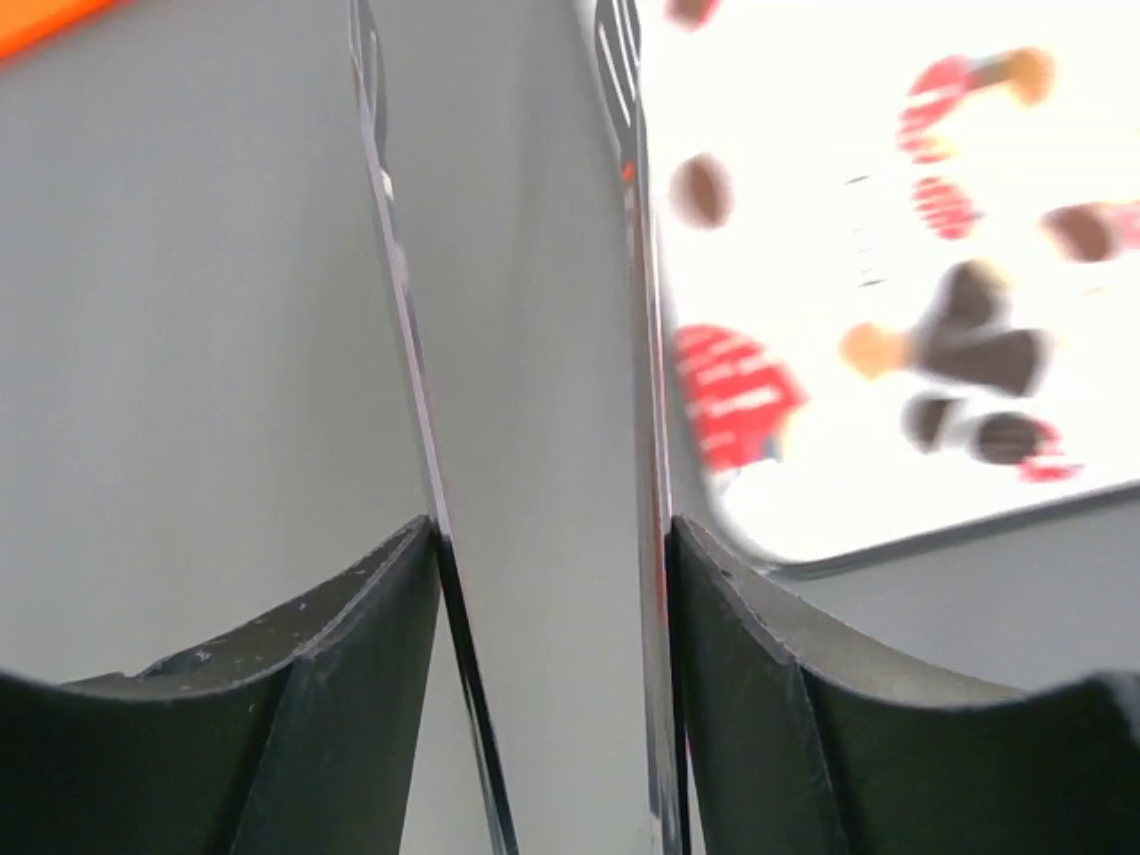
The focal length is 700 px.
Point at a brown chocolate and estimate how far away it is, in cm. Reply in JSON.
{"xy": [702, 195], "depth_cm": 32.7}
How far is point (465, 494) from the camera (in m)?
0.338
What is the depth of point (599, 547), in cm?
33.7
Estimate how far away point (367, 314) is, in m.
0.337
